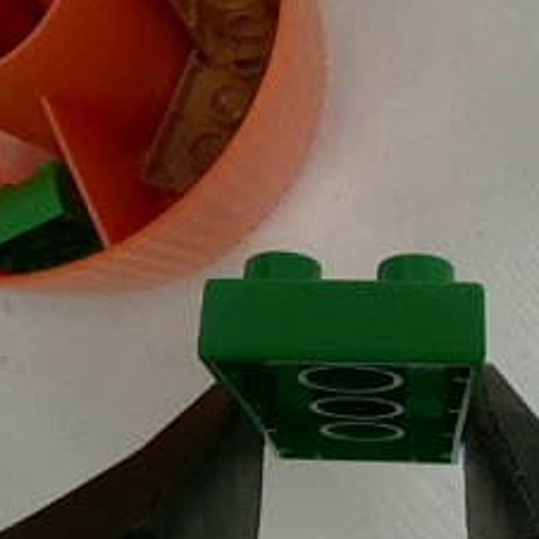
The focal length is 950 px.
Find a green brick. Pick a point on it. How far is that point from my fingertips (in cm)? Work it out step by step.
Where the fingertips would meet: pixel (365, 389), depth: about 14.9 cm
Green brick: pixel (294, 325), depth: about 10.7 cm
Ahead = object depth - fingertip depth = 10.7 - 14.9 = -4.2 cm
Right of the fingertips: about -0.7 cm
Down from the fingertips: about -1.3 cm
Distance = sqrt(ahead^2 + right^2 + down^2) = sqrt((-4.2)^2 + (-0.7)^2 + (-1.3)^2) = 4.5 cm
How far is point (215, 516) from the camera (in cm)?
10.6
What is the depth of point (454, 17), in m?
0.322
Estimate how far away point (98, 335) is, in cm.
32.3
